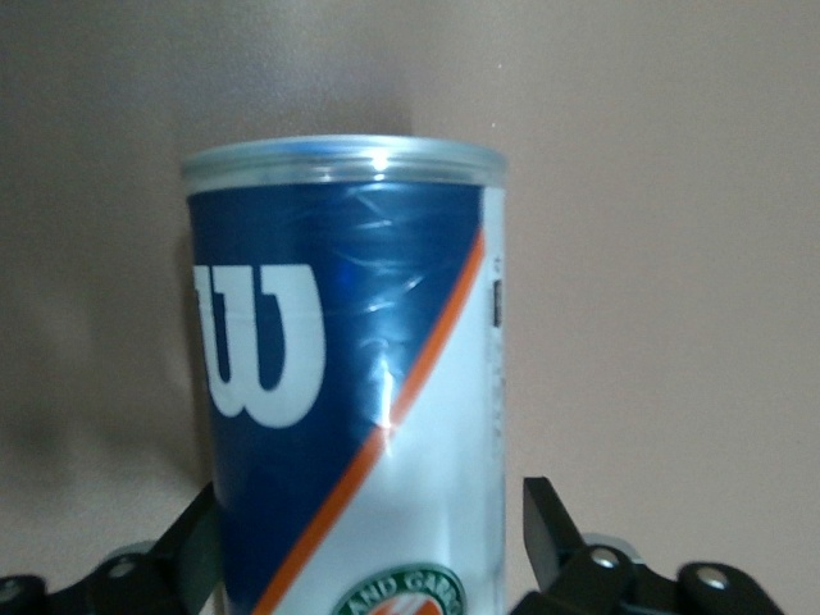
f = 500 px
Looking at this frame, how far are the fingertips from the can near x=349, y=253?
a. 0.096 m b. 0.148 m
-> a. 0.096 m
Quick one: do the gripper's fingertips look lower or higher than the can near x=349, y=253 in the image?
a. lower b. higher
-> a. lower
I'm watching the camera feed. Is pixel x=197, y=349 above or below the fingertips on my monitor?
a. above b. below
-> a. above
